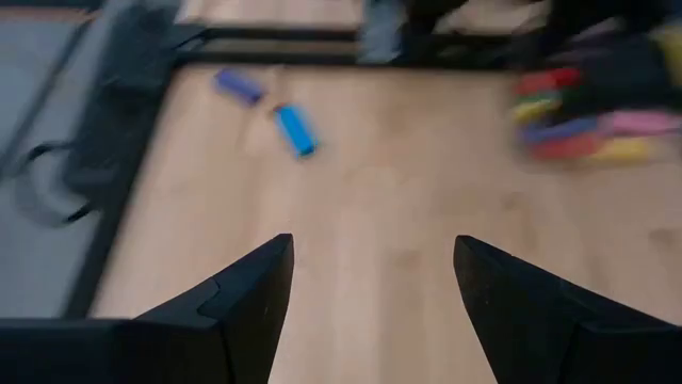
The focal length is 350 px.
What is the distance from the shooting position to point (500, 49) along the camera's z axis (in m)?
0.513

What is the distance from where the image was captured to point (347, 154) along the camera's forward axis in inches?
17.92

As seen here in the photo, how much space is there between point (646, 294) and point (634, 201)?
0.119 m

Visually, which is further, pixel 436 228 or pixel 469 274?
pixel 436 228

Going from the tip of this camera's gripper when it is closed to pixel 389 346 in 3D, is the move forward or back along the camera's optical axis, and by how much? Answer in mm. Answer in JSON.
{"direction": "forward", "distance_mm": 240}

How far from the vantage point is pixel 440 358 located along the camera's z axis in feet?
1.129

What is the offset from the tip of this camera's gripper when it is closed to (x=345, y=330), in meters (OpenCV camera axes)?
(-0.008, 0.120, 0.247)

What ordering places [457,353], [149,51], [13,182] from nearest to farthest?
1. [457,353]
2. [149,51]
3. [13,182]

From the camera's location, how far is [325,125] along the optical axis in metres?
0.476

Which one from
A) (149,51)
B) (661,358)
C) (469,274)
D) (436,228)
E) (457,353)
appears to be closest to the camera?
(661,358)

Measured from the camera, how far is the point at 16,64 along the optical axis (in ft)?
5.467

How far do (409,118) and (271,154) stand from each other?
19.7 centimetres

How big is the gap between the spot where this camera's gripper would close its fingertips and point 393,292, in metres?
0.282

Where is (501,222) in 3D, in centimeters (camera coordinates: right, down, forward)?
(18.9, 3.2, 41.2)

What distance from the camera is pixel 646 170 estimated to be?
44.6 centimetres

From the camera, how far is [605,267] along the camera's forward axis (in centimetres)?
38.7

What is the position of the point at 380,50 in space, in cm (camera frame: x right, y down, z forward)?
(5.5, -21.5, 51.2)

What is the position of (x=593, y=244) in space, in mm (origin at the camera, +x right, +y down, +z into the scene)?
(291, 58, 399)

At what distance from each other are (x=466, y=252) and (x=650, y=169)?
0.509 metres

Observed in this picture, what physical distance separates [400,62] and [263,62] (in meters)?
0.206

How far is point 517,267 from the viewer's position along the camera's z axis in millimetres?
80

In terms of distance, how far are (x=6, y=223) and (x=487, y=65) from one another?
1686mm

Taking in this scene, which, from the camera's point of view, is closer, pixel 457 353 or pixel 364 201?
pixel 457 353

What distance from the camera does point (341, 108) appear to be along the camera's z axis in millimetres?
490

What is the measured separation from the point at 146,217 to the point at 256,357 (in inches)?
15.84

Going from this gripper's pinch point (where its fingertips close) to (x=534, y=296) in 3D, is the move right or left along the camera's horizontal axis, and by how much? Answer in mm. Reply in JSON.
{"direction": "right", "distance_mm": 28}
